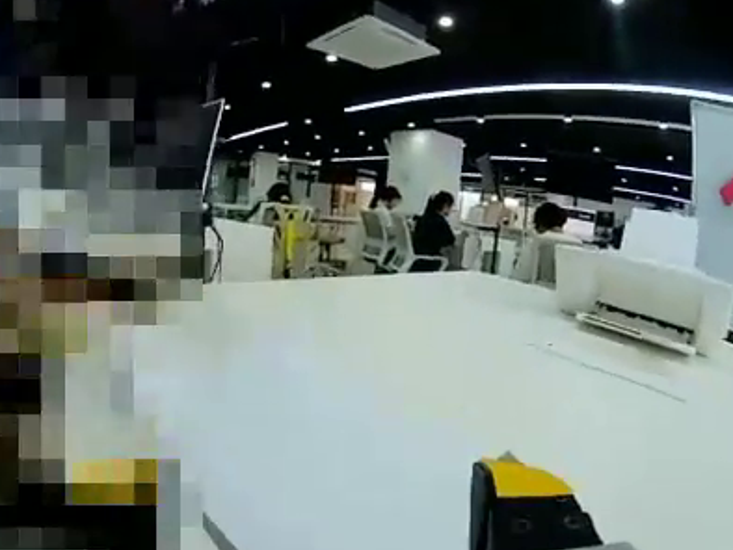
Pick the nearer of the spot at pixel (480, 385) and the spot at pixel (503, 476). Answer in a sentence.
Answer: Pretty sure it's the spot at pixel (503, 476).
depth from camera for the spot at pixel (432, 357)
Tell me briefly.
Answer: Around 0.455 m.
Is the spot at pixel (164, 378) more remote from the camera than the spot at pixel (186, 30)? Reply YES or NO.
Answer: NO.
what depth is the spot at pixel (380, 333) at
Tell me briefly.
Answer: Somewhere near 0.527 m.
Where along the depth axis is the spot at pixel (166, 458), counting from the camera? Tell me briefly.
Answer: Maybe 0.204 m.
